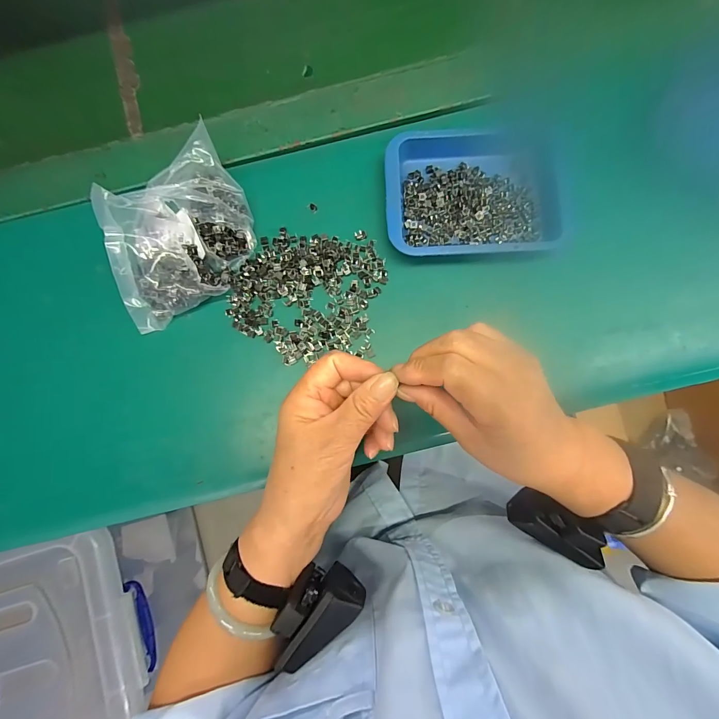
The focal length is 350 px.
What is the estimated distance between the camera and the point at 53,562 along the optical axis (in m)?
0.661

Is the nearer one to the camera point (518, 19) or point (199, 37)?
point (199, 37)

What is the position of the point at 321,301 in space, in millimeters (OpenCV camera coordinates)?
(-34, -52, 321)

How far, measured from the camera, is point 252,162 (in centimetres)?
33.5

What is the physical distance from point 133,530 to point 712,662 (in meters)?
0.975

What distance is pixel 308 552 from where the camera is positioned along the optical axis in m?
0.237

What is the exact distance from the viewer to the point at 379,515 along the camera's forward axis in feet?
1.215

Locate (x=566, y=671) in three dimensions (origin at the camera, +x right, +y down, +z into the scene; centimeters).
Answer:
(10.6, 15.9, 18.1)

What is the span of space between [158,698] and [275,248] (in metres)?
0.359

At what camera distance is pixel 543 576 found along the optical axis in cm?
23.6

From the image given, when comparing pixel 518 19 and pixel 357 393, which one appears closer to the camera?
pixel 357 393

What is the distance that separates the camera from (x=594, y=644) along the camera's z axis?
19.0 cm

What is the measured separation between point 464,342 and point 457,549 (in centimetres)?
18.8

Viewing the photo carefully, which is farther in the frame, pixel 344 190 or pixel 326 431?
pixel 344 190

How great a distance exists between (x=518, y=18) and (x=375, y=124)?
37.41 inches

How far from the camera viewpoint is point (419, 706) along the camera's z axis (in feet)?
0.555

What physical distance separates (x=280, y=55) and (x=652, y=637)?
55.6cm

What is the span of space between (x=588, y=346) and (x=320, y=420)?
0.249m

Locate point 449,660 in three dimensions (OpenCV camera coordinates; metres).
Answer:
(0.047, 0.157, 0.185)

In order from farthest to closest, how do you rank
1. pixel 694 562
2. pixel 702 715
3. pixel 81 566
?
pixel 81 566
pixel 694 562
pixel 702 715

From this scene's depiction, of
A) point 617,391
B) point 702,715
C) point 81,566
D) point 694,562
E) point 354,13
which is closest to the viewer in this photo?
point 702,715

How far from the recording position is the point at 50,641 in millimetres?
636

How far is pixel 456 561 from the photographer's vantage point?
0.277 metres
